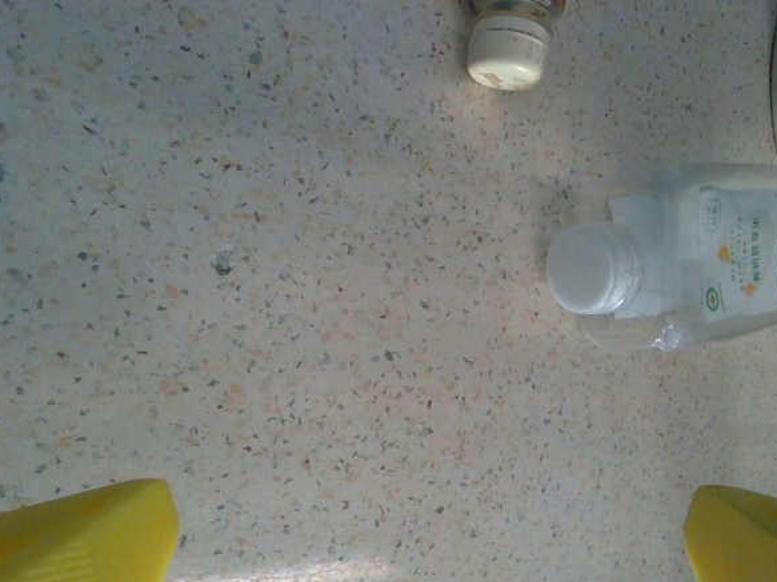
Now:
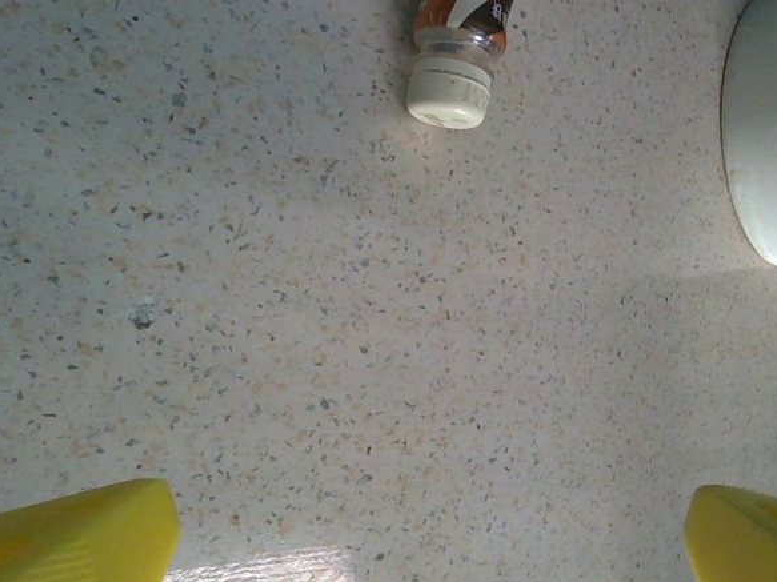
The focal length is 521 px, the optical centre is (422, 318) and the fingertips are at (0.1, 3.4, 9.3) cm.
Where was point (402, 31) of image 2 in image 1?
out of view
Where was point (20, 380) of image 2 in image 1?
[117, 318]
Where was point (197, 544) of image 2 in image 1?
[273, 485]
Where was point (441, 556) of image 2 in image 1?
[498, 513]
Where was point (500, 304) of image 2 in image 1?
[553, 266]
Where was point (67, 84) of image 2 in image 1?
[157, 41]
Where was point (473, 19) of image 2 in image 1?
out of view
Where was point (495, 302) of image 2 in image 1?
[548, 264]
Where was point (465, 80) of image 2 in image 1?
[528, 38]
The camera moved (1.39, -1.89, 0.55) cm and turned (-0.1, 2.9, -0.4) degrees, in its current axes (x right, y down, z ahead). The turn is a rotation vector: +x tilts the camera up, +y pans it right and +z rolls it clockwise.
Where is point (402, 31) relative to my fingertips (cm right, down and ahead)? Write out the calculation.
Match in image 1: out of view, so can't triangulate
Estimated depth ≈ 21.3 cm
Right of the camera ≈ -0.8 cm
Down from the camera ≈ -11.9 cm
From the fingertips = (right, down, depth) - fingertips = (-0.8, -11.9, 21.3) - (0.1, 3.4, 9.3) = (-0.9, -15.3, 12.0) cm
Between the fingers? no
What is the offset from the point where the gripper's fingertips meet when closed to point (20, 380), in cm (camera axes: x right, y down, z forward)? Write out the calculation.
Match in image 1: (117, 318)
Lens distortion: small
With the camera's turn undone = (117, 318) rotated by (0.1, -2.9, 0.4) degrees = (80, 315)
Disparity in y = 315 - 380 = -65 px
Pixels from centre = 315 - 318 = -3 px
Depth = (focal length * move down - pixels from centre * move ahead) / disparity = (521 * (-1.89) - (-3) * 0.55) / (-65) = (-984.69 - (-1.65)) / (-65) = -983.04 / (-65) = 15.1 cm
Right of the camera = (x - centre x) * depth / focal length = (20 - 422) * 15.1 / 521 = -11.7 cm
Down from the camera = (y - centre y) * depth / focal length = (380 - 318) * 15.1 / 521 = 1.8 cm
From the fingertips = (right, down, depth) - fingertips = (-11.7, 1.8, 15.1) - (0.1, 3.4, 9.3) = (-11.8, -1.6, 5.8) cm
Between the fingers? no
